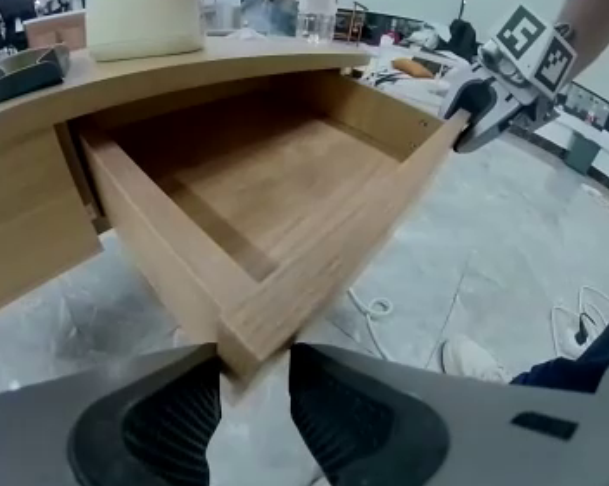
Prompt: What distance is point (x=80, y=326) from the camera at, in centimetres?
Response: 42.4 centimetres

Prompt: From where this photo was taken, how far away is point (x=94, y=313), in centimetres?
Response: 45.2 centimetres

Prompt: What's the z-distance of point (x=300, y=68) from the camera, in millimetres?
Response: 214 millimetres

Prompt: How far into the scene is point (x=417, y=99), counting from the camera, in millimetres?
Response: 1494 millimetres

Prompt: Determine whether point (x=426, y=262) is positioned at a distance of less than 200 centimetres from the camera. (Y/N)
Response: Y

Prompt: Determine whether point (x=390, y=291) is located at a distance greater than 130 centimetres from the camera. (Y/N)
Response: N

